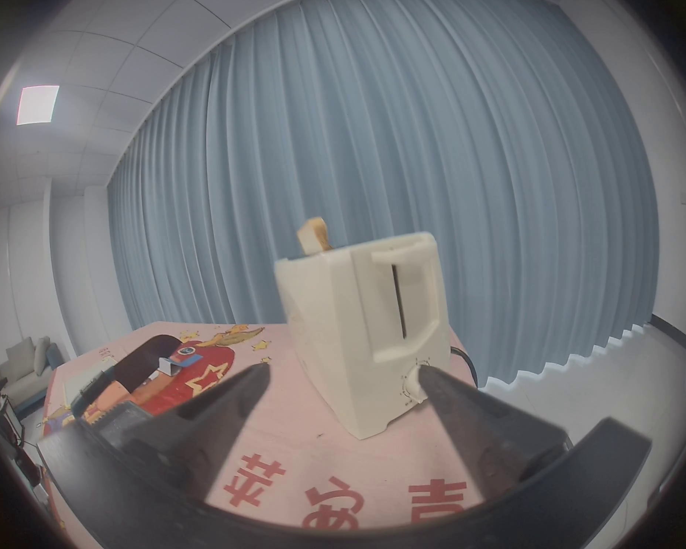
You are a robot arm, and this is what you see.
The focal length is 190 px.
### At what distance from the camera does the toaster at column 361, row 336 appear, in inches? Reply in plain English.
The distance between the lens and the toaster at column 361, row 336 is 4.9 inches.

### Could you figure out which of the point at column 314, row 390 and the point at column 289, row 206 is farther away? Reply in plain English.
Looking at the point at column 314, row 390 and the point at column 289, row 206, the one further back is the point at column 289, row 206.

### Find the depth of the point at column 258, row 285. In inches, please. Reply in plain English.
Measured from the camera, the point at column 258, row 285 is 41.4 inches away.

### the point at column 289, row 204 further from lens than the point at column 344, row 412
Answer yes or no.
yes

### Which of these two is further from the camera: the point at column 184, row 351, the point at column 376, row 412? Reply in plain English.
Given the point at column 184, row 351 and the point at column 376, row 412, the farther one from the lens is the point at column 184, row 351.

